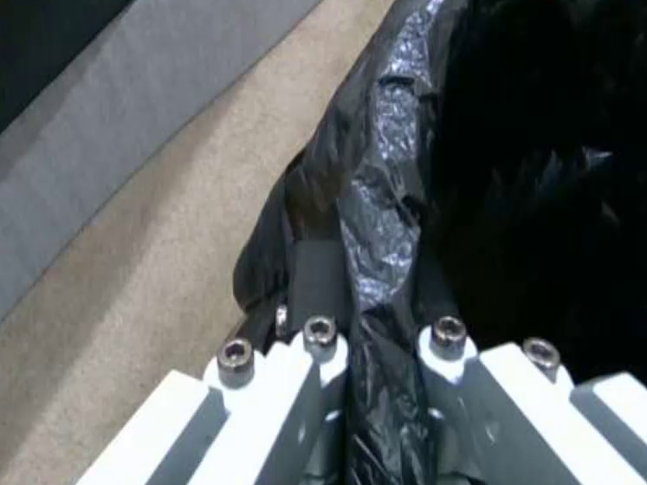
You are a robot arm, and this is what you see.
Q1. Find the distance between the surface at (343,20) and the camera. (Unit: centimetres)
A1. 79 centimetres

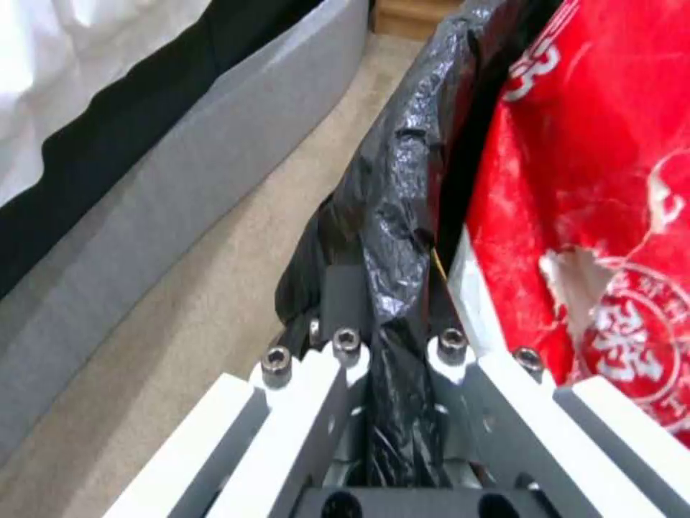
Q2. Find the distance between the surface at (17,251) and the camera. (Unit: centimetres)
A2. 36 centimetres

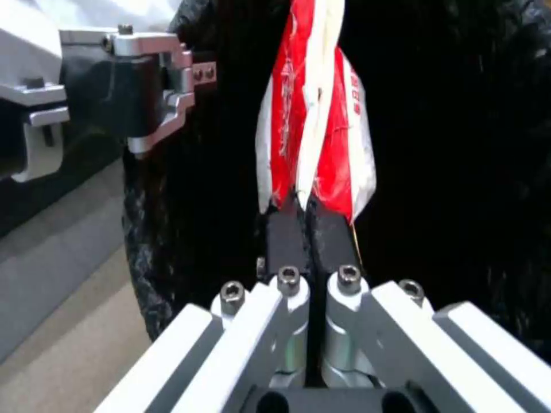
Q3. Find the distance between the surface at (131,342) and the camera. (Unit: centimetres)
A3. 54 centimetres

